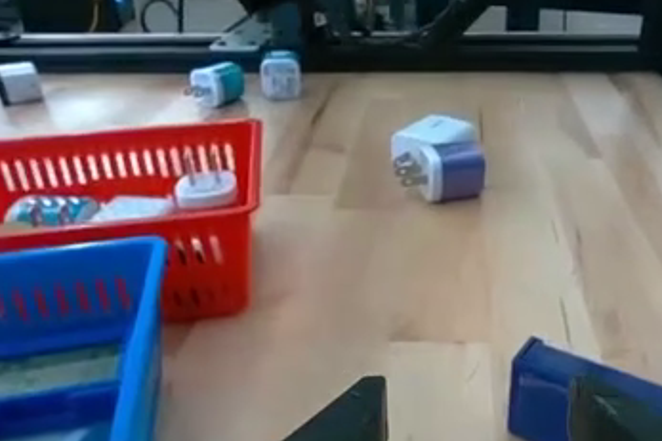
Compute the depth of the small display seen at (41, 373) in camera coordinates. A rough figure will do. around 21 cm
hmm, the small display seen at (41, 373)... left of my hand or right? left
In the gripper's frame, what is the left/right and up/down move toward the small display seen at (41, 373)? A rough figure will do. 14 cm left / 4 cm down
